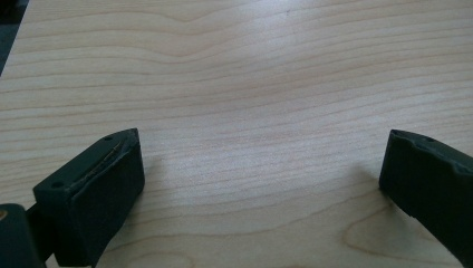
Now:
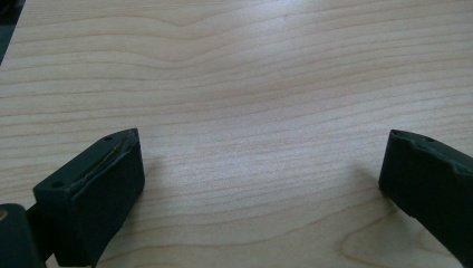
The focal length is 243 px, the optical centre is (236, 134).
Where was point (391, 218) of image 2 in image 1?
[393, 208]
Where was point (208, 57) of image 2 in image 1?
[211, 52]
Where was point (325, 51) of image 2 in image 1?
[327, 46]
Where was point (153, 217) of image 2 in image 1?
[158, 207]
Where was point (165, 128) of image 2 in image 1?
[170, 121]
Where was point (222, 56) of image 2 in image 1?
[226, 51]
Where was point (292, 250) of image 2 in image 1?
[296, 240]
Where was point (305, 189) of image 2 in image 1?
[308, 180]
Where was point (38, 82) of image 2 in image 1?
[44, 76]
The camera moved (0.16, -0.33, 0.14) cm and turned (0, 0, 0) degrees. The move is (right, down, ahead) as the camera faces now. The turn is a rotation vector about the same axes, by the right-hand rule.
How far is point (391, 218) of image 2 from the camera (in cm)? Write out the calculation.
Same point in image 1: (393, 208)
Lens distortion: small
Without the rotation = (393, 208) rotated by (0, 0, 0) degrees = (393, 208)
Shift in y = 208 − 218 = -10 px
Pixels from centre = 208 − 134 = 74 px
Depth = (focal length × move down − pixels from centre × move ahead) ÷ shift = (243 × (-0.33) − 74 × 0.14) ÷ (-10) = (-80.19 − 10.36) ÷ (-10) = -90.55 ÷ (-10) = 9.1 cm
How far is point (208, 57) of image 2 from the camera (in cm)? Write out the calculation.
Same point in image 1: (211, 52)
Lens distortion: small
Without the rotation = (211, 52) rotated by (0, 0, 0) degrees = (211, 52)
Shift in y = 52 − 57 = -5 px, too small to triangulate
Depth ≈ 12.2 cm
